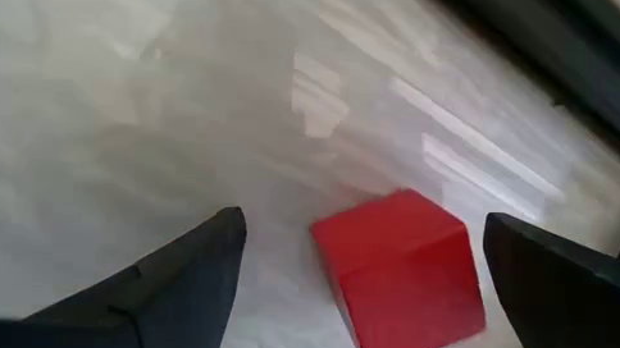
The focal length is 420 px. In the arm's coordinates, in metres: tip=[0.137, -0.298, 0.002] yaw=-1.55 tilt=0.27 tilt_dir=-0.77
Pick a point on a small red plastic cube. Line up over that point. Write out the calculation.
Small red plastic cube: pixel (402, 278)
Spot straight below the gripper: (360, 238)
Error right in the picture ~ 0.002 m
Error up in the picture ~ -0.001 m
Picture right, in the arm's axes = (cos(yaw), sin(yaw)) = (cos(-1.55), sin(-1.55)) = (0.021, -1.000)
Picture up, in the arm's axes = (-sin(yaw), cos(yaw)) = (1.000, 0.021)
Move = error right * picture right + error up * picture up = 0.002 * (0.021, -1.000) + (-0.001) * (1.000, 0.021) = (-0.001, -0.002) m
Target = tip + move = (0.137, -0.298) + (-0.001, -0.002) = (0.136, -0.300) m
Length of the move = sqrt((-0.001)**2 + (-0.002)**2) = 0.002 m
Lined up before the move (within 0.02 m)? 0.002 < 0.02, so yes
